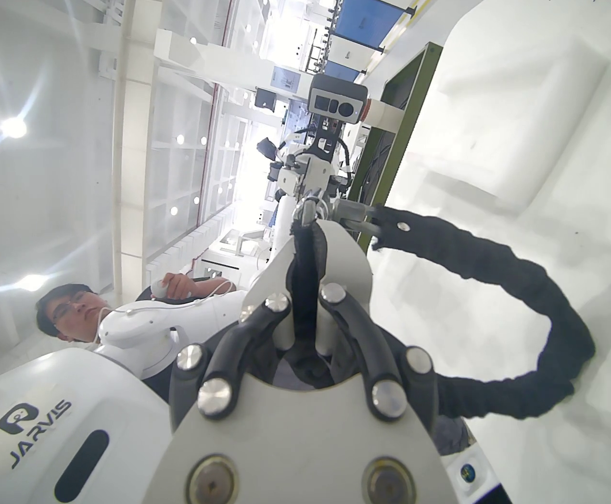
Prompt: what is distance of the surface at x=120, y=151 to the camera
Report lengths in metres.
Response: I'd say 3.457 metres.

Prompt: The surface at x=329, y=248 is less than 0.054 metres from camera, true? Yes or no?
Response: No

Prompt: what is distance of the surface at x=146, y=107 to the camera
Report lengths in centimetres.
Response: I'd estimate 330.3 centimetres.

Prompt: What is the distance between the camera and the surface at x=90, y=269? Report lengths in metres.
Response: Somewhere near 3.786 metres.

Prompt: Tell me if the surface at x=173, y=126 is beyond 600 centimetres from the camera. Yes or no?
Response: No

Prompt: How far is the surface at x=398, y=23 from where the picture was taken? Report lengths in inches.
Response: It's 109.8 inches away.

